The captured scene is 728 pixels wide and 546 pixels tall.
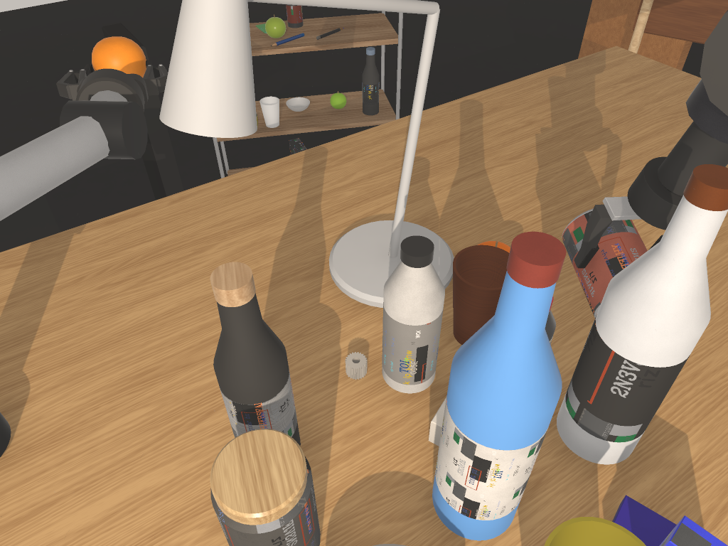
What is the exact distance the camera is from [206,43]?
0.37m

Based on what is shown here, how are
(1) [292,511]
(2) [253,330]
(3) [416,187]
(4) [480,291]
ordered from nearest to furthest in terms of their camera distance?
(1) [292,511], (2) [253,330], (4) [480,291], (3) [416,187]

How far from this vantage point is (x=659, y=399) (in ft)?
1.58

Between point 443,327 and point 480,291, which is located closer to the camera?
point 480,291

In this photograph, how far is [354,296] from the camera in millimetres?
703

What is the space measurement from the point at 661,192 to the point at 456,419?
10.85 inches

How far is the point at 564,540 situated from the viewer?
409 millimetres

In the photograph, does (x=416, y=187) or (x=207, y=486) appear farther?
(x=416, y=187)

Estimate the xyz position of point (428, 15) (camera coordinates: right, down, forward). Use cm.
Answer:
(6.6, -26.3, 58.2)

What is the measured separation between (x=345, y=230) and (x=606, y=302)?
0.43 meters

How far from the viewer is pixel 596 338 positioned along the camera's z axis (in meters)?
0.48

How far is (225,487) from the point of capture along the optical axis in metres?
0.40

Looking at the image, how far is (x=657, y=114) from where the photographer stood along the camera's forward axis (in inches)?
41.87

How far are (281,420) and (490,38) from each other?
3.40 meters

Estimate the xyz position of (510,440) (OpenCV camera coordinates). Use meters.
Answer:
(0.099, 0.113, 0.385)

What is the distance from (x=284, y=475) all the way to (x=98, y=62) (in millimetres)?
682

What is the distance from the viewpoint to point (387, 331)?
0.56 metres
